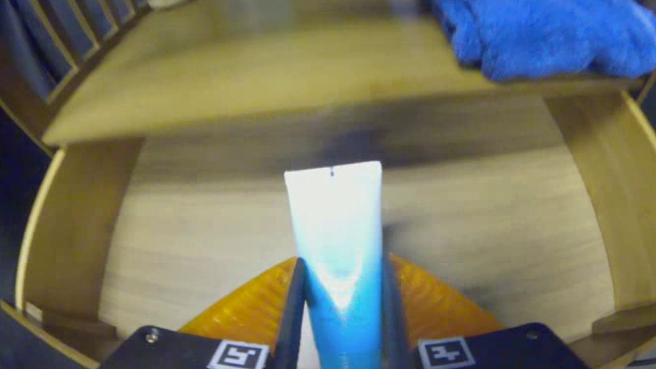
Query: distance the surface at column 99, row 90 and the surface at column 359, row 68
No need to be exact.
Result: about 25 cm
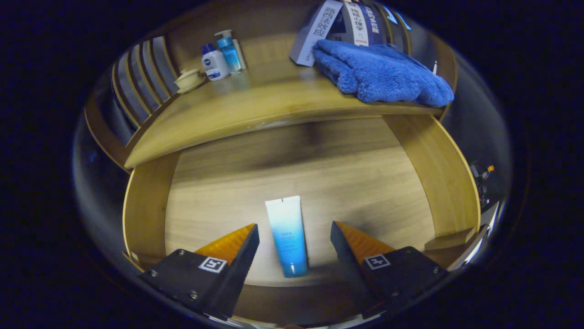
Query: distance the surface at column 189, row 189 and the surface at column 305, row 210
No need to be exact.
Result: about 20 cm
